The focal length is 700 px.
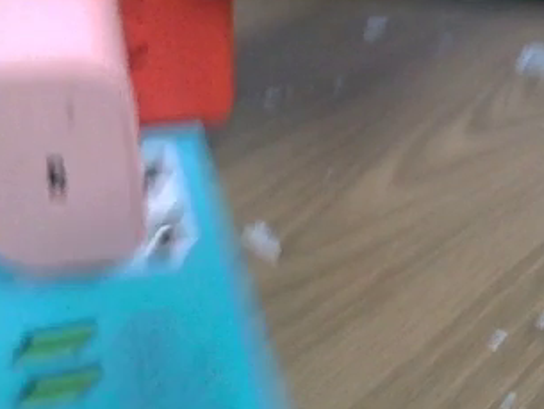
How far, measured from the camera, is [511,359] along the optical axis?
0.551 feet

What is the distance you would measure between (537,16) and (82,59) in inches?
8.74

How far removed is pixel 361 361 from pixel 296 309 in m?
0.021

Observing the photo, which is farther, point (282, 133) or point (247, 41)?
point (247, 41)

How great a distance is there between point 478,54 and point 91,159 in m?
0.181

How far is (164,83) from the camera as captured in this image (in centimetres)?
15.8

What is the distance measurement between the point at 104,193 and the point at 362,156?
11.2cm

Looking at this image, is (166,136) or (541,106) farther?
(541,106)

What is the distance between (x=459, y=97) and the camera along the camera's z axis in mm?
238

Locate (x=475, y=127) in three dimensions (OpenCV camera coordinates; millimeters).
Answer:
(66, -25, 227)

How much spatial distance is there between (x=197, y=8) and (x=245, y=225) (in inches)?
2.54

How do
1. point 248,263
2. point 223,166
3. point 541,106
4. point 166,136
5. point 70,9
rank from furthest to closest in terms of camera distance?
1. point 541,106
2. point 223,166
3. point 248,263
4. point 166,136
5. point 70,9

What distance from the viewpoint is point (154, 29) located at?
0.149 meters

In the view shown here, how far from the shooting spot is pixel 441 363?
6.56 inches

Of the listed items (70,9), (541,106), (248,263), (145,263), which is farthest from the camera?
(541,106)

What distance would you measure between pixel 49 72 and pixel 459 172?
0.141 metres

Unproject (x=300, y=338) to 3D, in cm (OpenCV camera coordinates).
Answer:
(0.7, 3.3, 17.0)

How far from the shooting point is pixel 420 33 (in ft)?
0.857

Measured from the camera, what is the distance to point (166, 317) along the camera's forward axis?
0.423ft

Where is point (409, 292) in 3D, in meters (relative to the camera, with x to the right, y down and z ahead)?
(0.036, 0.023, 0.181)

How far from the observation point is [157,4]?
14.5 centimetres

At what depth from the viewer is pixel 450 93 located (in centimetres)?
23.9

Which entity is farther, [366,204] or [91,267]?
[366,204]
